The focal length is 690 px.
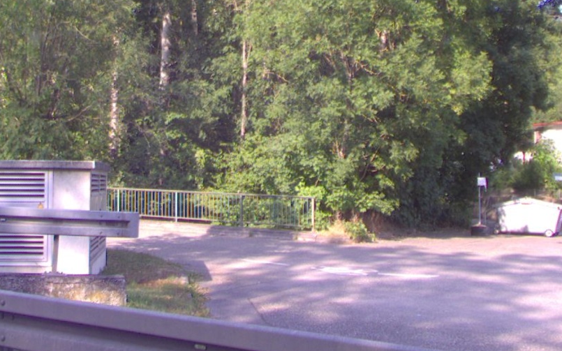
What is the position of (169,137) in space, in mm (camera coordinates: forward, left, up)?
(29692, 4907, 1623)

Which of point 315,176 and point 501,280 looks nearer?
point 501,280

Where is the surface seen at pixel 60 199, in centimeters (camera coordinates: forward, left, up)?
(965, 321, -35)

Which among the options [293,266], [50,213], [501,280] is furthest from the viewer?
[293,266]

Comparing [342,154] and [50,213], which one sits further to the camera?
[342,154]

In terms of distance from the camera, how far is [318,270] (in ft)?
48.1

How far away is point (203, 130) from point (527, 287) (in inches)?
767

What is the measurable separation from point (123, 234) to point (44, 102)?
5487 mm

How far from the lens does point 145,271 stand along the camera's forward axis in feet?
39.9

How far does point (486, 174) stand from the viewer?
30.6m

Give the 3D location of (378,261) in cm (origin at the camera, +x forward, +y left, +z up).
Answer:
(1664, -223, -192)

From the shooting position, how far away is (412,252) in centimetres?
1864

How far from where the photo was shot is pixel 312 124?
79.9 feet

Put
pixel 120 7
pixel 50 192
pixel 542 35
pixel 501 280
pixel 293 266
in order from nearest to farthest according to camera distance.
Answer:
pixel 50 192, pixel 120 7, pixel 501 280, pixel 293 266, pixel 542 35

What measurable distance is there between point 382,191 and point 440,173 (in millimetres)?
5835

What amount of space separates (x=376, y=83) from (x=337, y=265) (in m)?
5.86

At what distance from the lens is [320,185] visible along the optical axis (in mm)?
22785

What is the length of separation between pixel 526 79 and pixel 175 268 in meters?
16.3

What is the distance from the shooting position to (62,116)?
13264mm

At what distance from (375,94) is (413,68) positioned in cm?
123

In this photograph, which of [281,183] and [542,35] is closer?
[281,183]

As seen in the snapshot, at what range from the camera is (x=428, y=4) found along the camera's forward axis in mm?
19942

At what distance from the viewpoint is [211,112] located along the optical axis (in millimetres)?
29240
